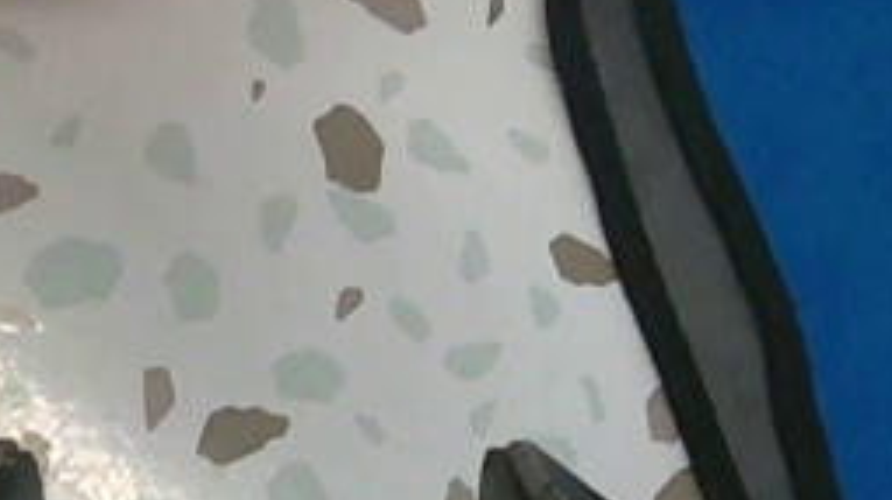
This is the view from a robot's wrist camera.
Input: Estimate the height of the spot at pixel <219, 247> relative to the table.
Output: About 0 mm
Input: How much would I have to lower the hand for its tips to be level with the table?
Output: About 147 mm
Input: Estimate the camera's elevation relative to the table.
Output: About 293 mm
